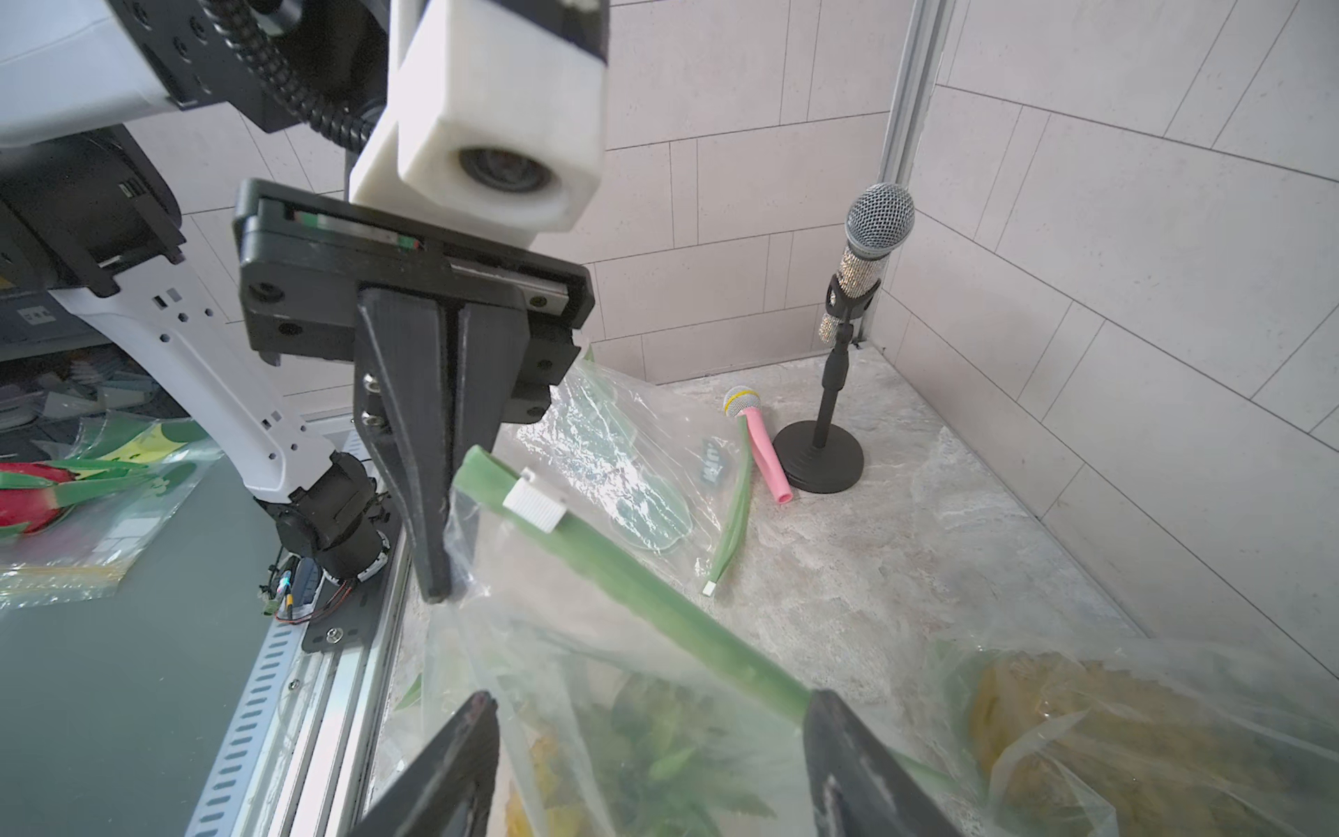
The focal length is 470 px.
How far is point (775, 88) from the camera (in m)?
0.605
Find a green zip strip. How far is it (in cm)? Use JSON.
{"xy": [736, 527], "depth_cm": 55.2}
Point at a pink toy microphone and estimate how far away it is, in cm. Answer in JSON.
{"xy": [741, 399], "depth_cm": 64.5}
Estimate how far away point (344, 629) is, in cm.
49.9
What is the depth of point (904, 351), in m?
0.712
